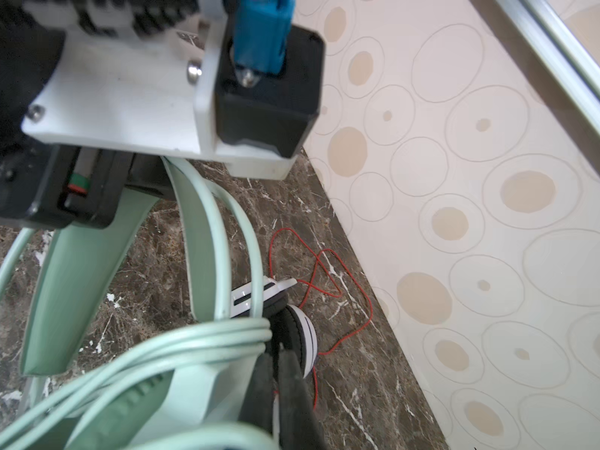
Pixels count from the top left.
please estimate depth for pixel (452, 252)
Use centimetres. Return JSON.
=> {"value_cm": 49.3}
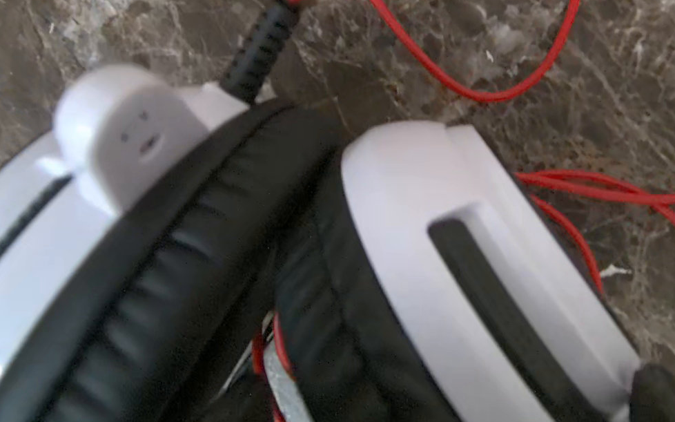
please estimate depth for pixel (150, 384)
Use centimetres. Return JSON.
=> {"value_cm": 8.8}
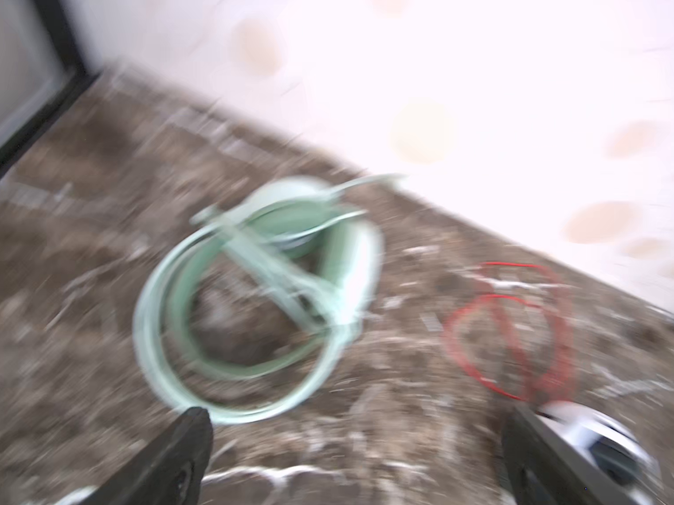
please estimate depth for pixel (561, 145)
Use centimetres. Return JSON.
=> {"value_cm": 37.2}
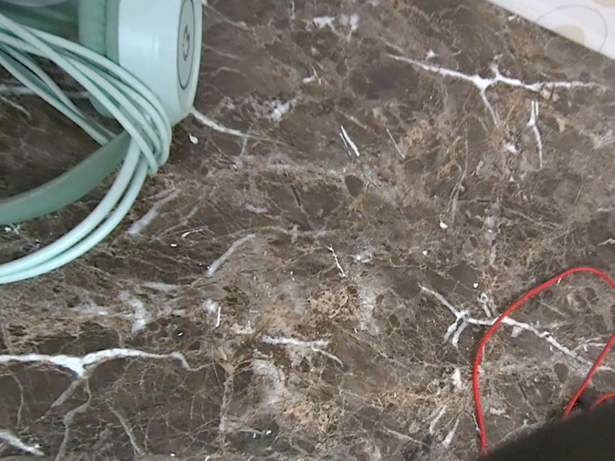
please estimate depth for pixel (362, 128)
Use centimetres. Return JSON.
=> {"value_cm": 39.0}
